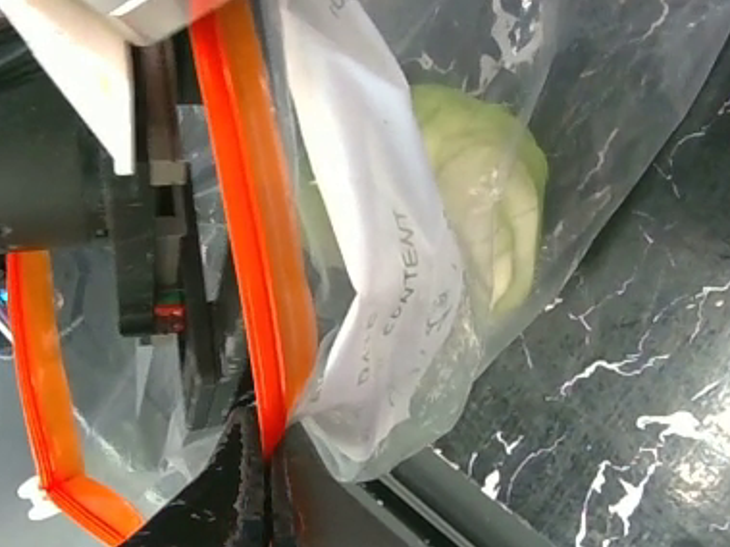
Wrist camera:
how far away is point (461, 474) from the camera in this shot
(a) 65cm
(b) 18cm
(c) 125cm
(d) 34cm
d
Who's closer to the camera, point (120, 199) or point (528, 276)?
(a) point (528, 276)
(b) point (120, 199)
b
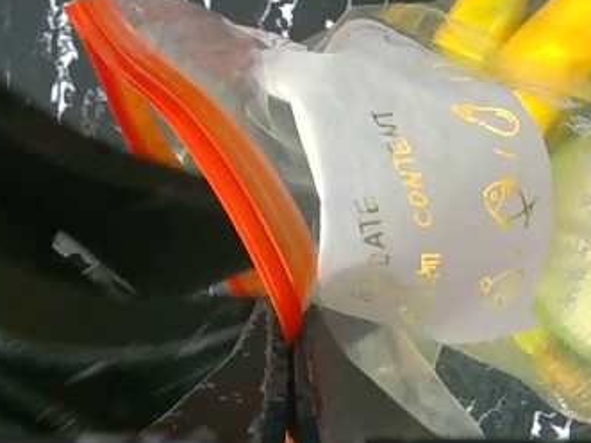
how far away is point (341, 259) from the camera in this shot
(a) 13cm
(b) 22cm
a
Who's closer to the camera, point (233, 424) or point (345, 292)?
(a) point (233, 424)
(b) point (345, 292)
a
